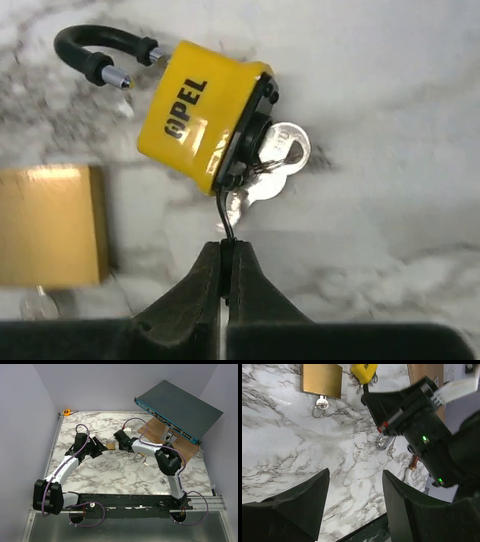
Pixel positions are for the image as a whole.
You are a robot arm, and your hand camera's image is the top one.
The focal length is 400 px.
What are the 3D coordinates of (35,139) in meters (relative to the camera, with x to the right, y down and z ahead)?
(-0.090, -0.018, 0.177)

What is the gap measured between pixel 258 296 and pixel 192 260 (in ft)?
0.275

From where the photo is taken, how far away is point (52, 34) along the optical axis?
0.173 meters

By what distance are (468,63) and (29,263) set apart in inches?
7.54

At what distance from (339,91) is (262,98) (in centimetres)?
3.8

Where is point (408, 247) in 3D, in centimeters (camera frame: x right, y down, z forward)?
(6.8, 2.7, 16.0)

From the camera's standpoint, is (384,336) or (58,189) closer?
(384,336)

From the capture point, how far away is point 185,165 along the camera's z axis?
0.460 ft

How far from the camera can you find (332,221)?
0.535ft

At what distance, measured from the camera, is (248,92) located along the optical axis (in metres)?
0.135

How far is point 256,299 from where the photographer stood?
0.090 meters

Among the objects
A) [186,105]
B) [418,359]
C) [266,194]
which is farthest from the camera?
[266,194]

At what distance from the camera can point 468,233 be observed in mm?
156

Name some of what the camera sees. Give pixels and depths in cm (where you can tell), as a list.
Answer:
- silver key (278, 150): 15.3 cm
- yellow padlock (207, 123): 13.7 cm
- brass padlock (26, 223): 16.3 cm
- thin black cord (223, 221)

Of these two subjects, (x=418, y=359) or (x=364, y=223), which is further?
(x=364, y=223)

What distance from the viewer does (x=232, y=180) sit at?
0.477ft

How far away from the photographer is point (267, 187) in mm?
158

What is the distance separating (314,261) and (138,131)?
0.302 feet
